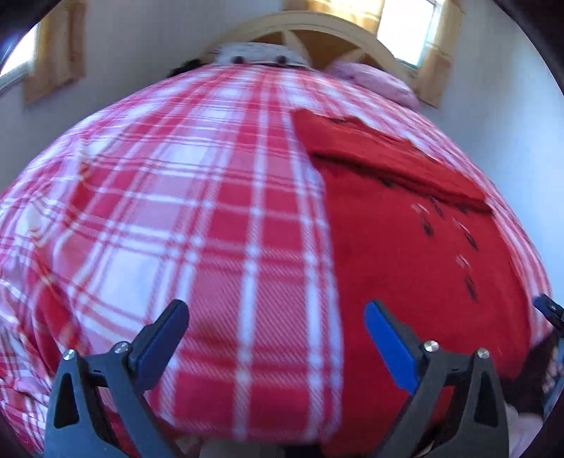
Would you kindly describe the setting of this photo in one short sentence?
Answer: This is a bedroom with a large bed covered in a plaid bedspread.
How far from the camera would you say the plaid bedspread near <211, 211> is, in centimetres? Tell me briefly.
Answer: Close to 16.9 cm.
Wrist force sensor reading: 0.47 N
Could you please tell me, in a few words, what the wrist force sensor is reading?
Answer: It reads 0.47 N.
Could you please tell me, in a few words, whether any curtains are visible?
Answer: Yes, curtains are visible.
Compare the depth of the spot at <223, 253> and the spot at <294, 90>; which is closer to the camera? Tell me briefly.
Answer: Closer: the spot at <223, 253>
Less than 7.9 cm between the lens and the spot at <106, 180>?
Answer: Nope.
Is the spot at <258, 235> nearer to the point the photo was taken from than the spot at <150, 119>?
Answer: Yep.
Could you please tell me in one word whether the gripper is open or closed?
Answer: Open
